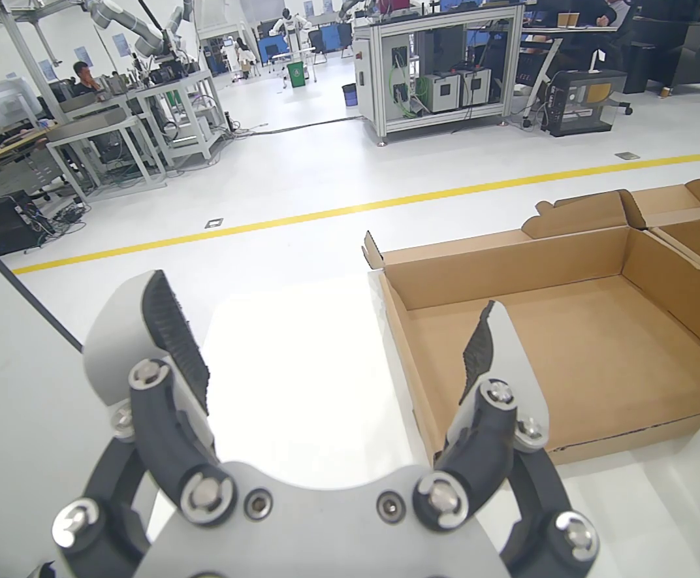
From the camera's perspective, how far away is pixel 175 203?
8.673 feet

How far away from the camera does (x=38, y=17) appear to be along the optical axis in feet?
9.290

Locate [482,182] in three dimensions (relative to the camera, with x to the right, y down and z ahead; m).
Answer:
(0.894, -0.720, 2.166)

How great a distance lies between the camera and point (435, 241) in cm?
174.2

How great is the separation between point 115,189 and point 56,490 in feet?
12.186

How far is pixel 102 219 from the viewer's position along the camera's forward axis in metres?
2.630

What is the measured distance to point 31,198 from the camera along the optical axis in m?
2.721

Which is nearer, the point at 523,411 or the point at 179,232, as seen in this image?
the point at 523,411

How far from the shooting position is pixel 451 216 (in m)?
1.901

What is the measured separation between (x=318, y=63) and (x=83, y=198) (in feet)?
16.157

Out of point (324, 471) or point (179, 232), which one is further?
point (179, 232)

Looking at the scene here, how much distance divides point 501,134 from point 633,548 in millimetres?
3152

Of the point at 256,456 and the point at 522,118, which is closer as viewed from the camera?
the point at 256,456

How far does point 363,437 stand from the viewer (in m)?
0.306

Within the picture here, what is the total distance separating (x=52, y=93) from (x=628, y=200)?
470.8cm

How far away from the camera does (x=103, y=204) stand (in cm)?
291.4

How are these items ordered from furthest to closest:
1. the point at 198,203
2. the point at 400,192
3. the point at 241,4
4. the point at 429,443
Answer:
the point at 241,4 > the point at 198,203 > the point at 400,192 > the point at 429,443

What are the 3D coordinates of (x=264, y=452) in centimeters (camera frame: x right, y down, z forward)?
(-8.4, 16.1, 29.7)

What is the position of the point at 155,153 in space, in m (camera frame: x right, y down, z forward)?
(-2.066, -1.445, 3.104)

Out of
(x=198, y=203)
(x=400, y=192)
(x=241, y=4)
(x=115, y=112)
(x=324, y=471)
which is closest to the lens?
(x=324, y=471)

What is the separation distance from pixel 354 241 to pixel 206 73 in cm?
332.7

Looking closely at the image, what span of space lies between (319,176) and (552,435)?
2.597 metres

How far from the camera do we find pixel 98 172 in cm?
336.7
